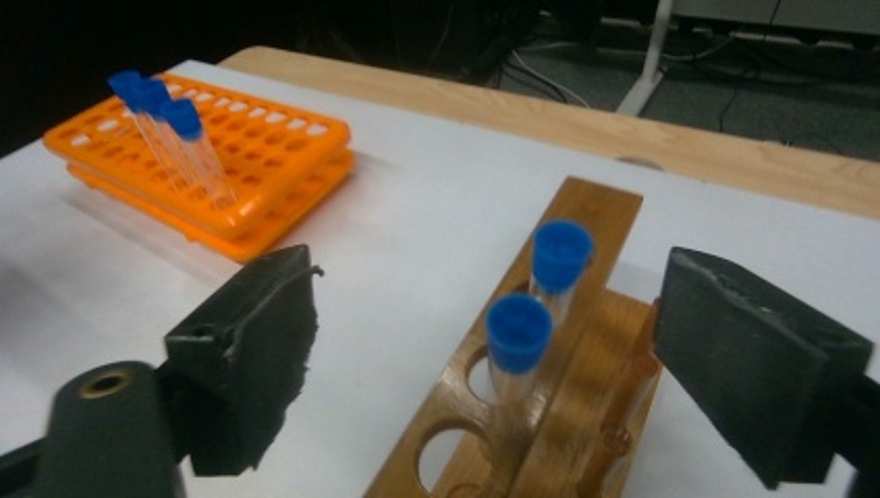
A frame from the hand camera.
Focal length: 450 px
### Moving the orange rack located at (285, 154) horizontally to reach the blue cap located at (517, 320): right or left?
right

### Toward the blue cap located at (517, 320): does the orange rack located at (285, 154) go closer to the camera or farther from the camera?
closer

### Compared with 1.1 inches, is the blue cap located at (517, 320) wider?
nope

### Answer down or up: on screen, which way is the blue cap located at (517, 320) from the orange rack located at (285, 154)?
down

